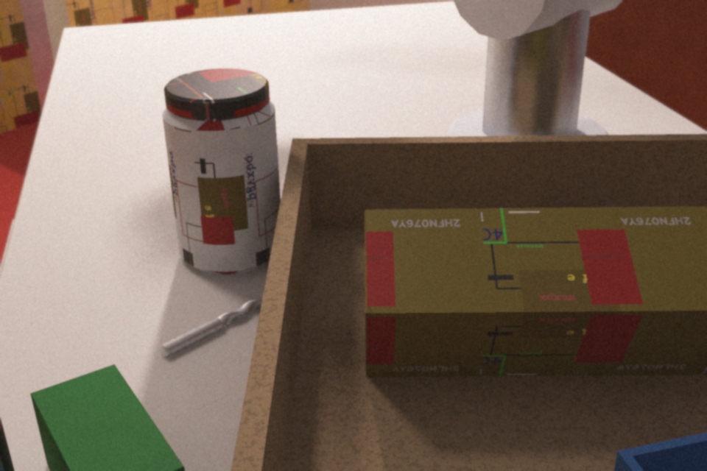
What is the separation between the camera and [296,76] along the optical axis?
1032 millimetres

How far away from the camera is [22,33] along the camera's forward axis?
3065 millimetres

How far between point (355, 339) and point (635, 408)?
171mm

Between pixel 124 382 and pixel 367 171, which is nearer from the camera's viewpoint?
pixel 124 382

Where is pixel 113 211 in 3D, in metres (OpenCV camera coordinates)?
(-0.199, -0.020, 0.717)

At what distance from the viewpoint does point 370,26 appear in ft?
4.039

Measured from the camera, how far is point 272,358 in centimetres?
40.8

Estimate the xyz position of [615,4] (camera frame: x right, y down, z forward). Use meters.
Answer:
(0.219, -0.193, 0.722)

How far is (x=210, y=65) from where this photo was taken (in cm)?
107.3

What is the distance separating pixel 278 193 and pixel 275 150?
3.4cm

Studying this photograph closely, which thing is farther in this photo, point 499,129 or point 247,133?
point 499,129

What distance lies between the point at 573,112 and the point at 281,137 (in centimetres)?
28.5

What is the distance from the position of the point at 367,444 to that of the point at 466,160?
0.264m

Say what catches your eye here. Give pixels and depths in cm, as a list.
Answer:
- jar (222, 168): 57.9 cm

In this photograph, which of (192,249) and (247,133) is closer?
(247,133)

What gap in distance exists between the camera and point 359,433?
1.533ft

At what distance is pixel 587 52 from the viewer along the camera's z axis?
1.746m

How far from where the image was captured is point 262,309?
44.5 cm
